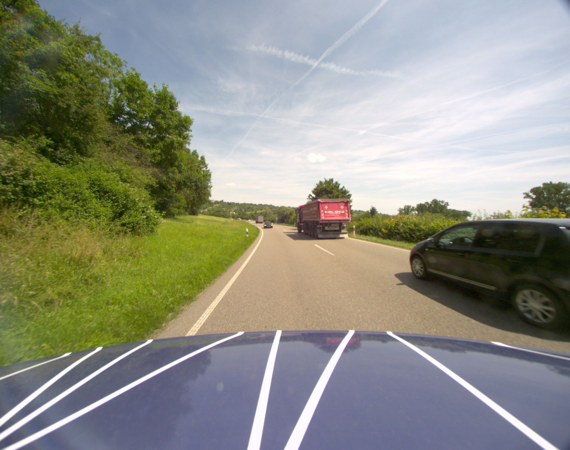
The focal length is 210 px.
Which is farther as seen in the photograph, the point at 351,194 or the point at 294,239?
the point at 351,194

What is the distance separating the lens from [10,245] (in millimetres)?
4796

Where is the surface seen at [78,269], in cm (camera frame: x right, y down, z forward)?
(-469, 102, 478)

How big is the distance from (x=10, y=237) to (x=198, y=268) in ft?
13.9

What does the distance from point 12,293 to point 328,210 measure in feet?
45.3

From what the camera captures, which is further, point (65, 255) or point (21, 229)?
point (21, 229)

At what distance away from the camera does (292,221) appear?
61.4 metres

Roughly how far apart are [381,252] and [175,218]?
98.7 feet

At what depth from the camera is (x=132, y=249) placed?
282 inches

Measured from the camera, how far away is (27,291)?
11.8ft

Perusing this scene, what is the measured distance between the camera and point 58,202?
5969 millimetres

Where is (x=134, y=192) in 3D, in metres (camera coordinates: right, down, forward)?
(-7.77, -1.68, 10.90)

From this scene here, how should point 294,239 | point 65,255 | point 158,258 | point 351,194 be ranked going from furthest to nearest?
point 351,194 > point 294,239 > point 158,258 > point 65,255

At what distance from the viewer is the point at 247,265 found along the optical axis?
825 cm

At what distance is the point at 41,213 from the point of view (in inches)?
224

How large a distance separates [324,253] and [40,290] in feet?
30.2

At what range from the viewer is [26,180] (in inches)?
207

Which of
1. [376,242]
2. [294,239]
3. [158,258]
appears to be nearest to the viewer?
[158,258]

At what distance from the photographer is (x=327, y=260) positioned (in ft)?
29.0

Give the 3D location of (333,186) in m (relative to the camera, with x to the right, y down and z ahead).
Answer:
(7.45, -5.78, 32.89)

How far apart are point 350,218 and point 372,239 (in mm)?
3188

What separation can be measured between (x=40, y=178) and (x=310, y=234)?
17662mm
